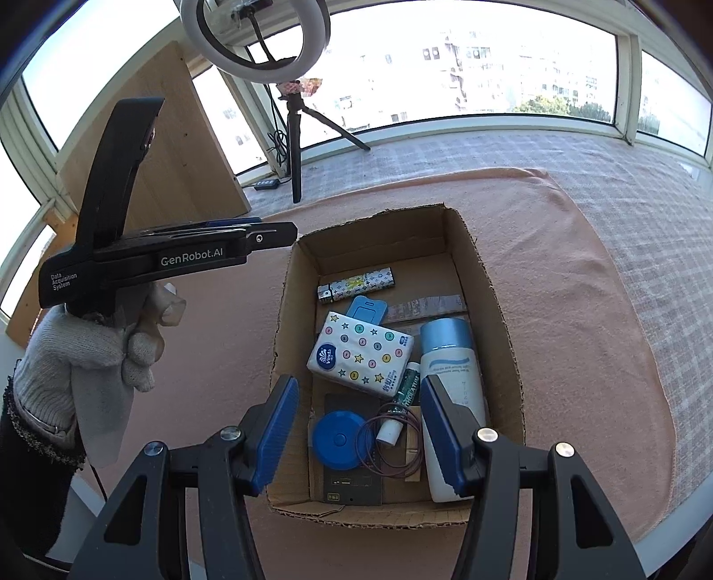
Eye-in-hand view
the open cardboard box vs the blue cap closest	open cardboard box
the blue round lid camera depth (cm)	19.9
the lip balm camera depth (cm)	20.2
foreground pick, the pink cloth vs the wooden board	pink cloth
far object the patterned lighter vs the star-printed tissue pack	patterned lighter
